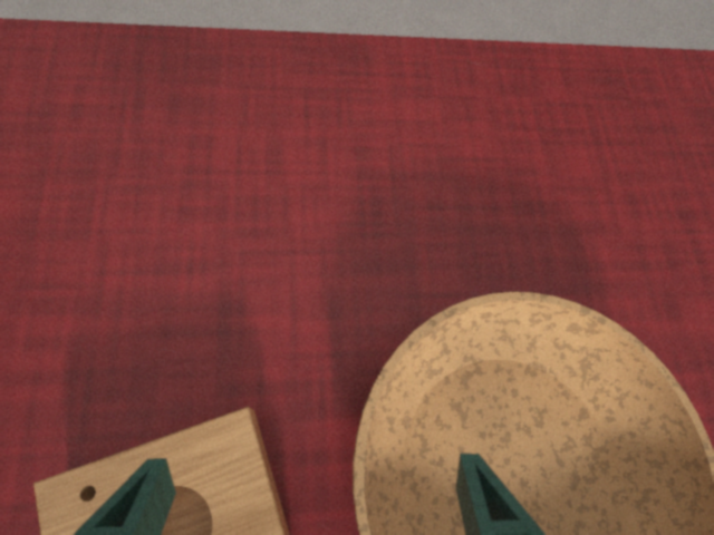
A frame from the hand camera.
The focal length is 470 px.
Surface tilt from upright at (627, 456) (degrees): 59°
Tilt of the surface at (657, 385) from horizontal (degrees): 83°
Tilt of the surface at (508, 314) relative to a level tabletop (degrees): 65°
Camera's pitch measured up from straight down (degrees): 21°
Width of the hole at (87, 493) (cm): 0.5 cm
